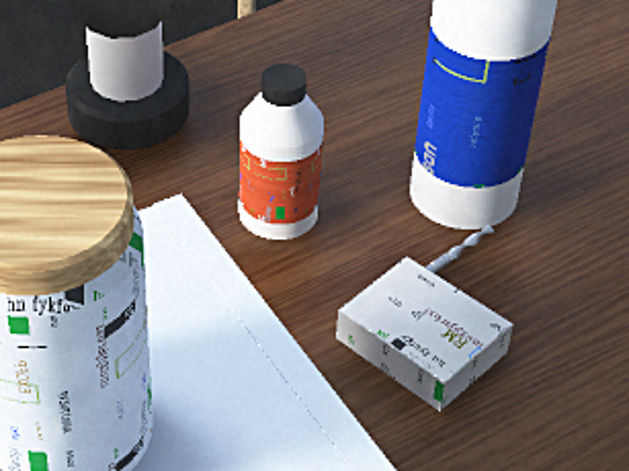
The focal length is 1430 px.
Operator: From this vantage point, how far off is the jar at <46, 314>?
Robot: approx. 0.470 meters
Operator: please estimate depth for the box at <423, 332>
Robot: approx. 0.929 meters
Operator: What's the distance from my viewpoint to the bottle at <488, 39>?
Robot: approx. 0.923 meters
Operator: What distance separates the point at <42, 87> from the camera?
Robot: approx. 2.362 meters
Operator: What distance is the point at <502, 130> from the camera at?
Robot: approx. 0.978 meters
